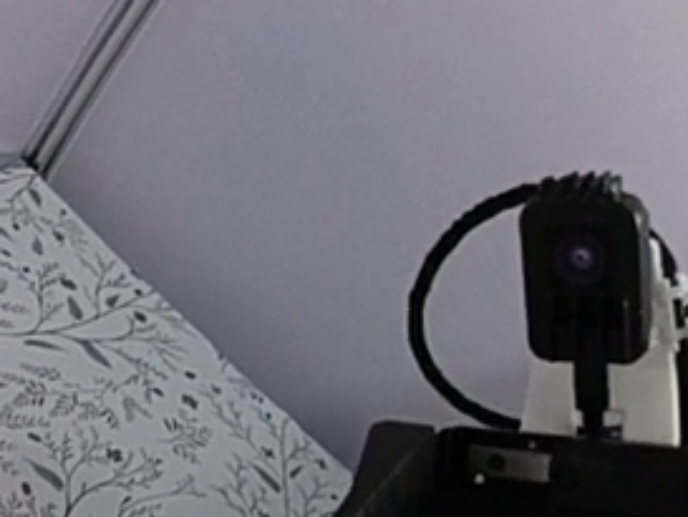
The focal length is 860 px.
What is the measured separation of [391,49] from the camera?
2.594 ft

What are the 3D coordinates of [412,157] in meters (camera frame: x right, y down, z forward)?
(0.063, -0.093, 0.792)

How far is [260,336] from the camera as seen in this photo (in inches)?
33.75

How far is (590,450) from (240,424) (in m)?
0.523

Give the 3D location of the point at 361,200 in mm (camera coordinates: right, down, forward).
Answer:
(17, -55, 811)

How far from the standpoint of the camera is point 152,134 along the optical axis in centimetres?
88.6

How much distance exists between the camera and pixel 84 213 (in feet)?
3.029

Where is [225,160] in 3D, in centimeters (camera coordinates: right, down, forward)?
(-12.0, -9.8, 85.8)

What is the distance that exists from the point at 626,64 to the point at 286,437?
45.0 centimetres

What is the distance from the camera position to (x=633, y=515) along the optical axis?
0.230 meters

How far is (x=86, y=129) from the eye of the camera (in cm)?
91.6

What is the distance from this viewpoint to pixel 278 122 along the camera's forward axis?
2.739 ft

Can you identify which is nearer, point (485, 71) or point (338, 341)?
point (485, 71)

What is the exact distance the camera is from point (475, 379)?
78.3 cm

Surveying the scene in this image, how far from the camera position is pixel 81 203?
92.4 centimetres

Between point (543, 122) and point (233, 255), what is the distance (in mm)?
332

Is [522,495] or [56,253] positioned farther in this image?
[56,253]

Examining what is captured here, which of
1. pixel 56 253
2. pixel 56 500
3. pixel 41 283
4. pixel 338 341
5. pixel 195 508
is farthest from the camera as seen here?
pixel 338 341

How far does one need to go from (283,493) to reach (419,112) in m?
0.362

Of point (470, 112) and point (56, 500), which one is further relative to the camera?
point (470, 112)

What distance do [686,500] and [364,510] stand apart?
0.091 metres

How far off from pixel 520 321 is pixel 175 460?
33.2 cm

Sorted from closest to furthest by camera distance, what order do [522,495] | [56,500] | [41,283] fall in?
[522,495] < [56,500] < [41,283]
